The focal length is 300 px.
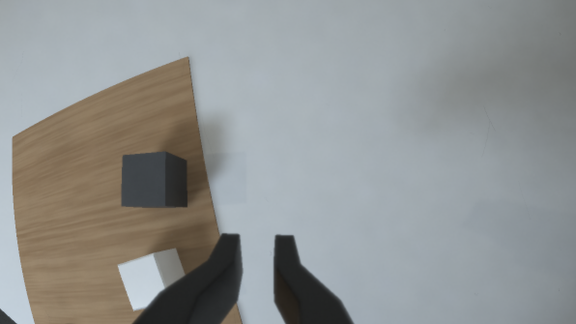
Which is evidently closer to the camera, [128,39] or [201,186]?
[201,186]

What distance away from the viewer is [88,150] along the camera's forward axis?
9.67 inches

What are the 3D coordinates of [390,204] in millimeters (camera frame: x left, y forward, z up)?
(-78, 217, -32)

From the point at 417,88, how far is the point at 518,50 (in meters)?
0.135

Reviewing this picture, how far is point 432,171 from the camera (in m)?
0.218

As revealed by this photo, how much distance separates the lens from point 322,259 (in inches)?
8.45

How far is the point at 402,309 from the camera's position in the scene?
202 mm

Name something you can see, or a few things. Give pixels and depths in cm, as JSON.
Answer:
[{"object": "block", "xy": [150, 276], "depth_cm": 18.5}, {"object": "cube", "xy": [154, 181], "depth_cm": 19.4}]

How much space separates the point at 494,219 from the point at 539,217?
55 mm

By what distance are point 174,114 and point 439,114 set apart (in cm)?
22.2

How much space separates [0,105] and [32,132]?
0.378 ft

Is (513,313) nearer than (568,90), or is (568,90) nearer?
(513,313)

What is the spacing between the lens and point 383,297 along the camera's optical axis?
8.09 inches

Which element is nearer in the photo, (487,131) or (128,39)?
(487,131)

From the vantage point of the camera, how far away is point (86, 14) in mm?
281

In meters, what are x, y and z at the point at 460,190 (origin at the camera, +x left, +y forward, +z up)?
(-0.138, 0.213, -0.022)

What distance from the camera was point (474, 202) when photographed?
0.689 ft

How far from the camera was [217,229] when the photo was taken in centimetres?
22.4
